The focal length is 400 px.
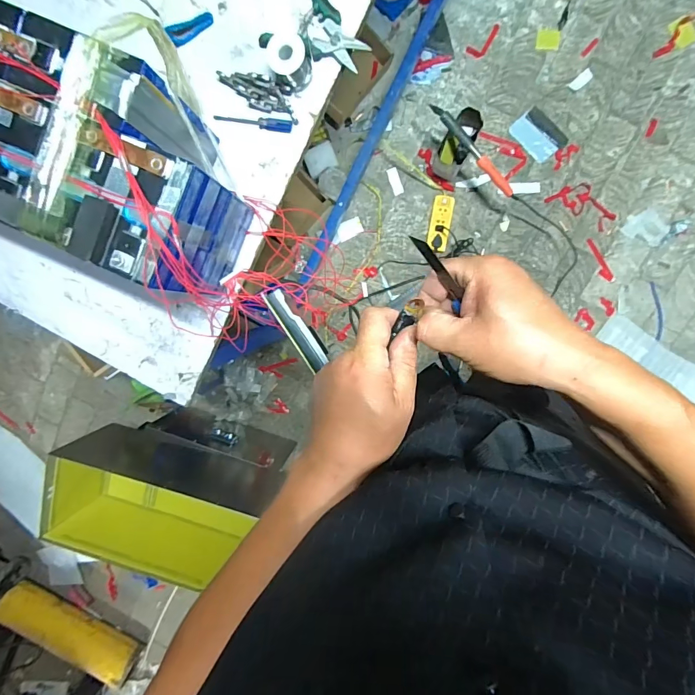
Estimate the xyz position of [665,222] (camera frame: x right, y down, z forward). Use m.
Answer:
(0.959, -0.378, 1.204)

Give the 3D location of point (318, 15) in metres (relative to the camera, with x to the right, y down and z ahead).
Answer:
(-0.042, -0.479, 0.577)

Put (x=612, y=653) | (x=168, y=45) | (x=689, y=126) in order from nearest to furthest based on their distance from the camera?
(x=612, y=653) → (x=168, y=45) → (x=689, y=126)

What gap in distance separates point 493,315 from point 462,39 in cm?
133.8

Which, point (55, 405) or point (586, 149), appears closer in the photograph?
point (586, 149)

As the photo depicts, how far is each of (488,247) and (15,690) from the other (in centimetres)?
272.1

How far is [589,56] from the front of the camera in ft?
3.85

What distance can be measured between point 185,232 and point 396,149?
99.7 centimetres

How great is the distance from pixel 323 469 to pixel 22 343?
1799 millimetres

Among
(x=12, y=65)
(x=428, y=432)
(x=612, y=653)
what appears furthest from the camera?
(x=12, y=65)

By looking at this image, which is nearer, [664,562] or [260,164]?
[664,562]

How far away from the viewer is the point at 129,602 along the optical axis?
168.8 cm

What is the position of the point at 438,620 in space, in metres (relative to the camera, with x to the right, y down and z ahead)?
(0.047, 0.143, 0.209)

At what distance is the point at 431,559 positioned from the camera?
0.772 ft

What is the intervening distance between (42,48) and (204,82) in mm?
229

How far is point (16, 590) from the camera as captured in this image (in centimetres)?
159.6

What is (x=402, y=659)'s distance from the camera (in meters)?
0.20

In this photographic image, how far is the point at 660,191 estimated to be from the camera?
47.39 inches

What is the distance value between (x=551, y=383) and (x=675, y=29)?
1.51 meters

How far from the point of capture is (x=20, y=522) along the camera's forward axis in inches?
65.81

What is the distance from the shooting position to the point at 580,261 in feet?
4.14

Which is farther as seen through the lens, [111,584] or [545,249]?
[111,584]

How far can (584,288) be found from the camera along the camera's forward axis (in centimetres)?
126.4
